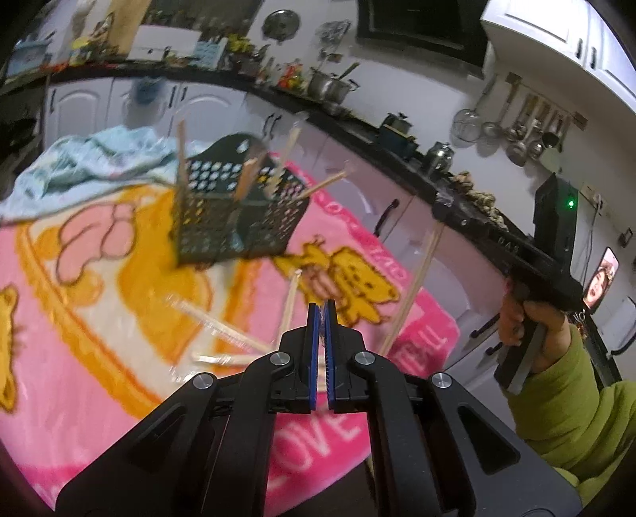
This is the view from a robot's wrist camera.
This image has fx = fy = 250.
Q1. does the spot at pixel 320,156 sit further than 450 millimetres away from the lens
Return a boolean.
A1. true

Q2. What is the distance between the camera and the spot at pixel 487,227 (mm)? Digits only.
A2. 176

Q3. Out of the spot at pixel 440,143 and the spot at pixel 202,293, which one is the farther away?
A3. spot at pixel 440,143

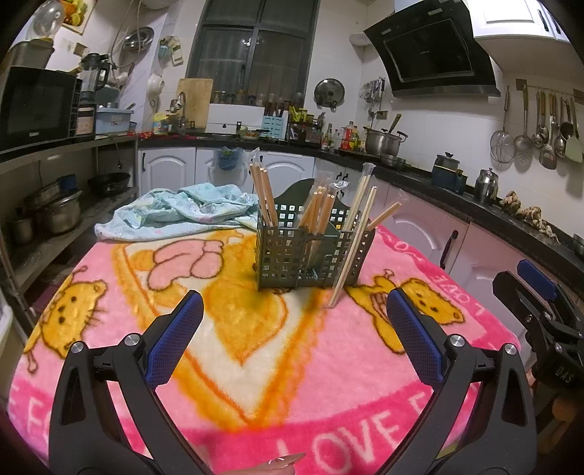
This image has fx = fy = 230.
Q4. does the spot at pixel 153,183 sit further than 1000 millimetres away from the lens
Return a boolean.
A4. true

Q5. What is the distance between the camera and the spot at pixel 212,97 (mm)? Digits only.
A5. 1678

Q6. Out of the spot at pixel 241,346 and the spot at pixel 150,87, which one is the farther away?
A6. spot at pixel 150,87

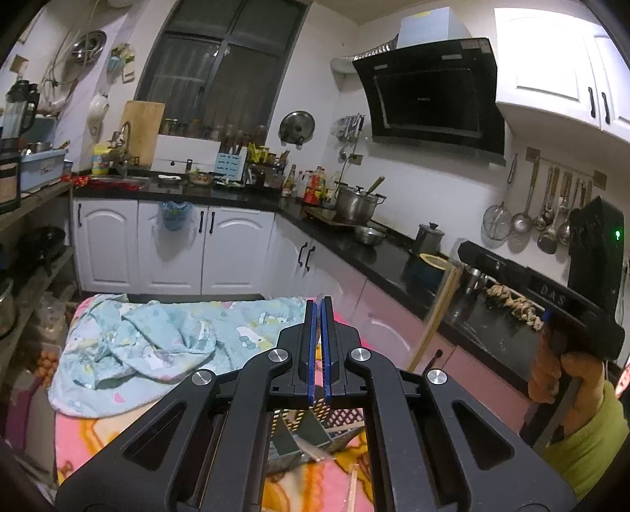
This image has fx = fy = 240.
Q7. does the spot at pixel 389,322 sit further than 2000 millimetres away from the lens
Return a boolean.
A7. false

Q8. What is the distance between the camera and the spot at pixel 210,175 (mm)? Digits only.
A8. 1510

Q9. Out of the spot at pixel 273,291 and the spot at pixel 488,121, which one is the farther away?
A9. spot at pixel 273,291

